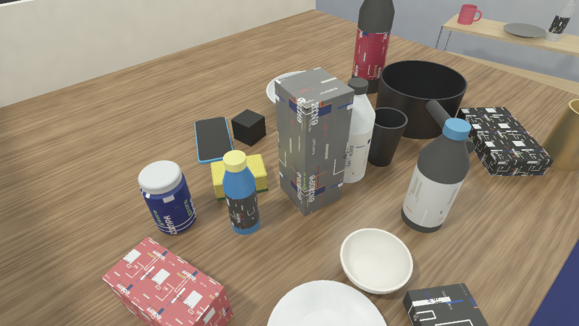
> Tell me which of the jar seen at (x=167, y=196) and the phone seen at (x=212, y=140) is more distant from the lens. Reply in plain English.
The phone is further away.
> Say which is nearer to the lens: the bowl seen at (x=376, y=260) or the spot at (x=121, y=290). Reply in plain English.
The spot at (x=121, y=290) is closer to the camera.
> Say how much deeper the spot at (x=574, y=52) sits than the spot at (x=369, y=290). Reply in plain English.
Close to 112.0 centimeters.
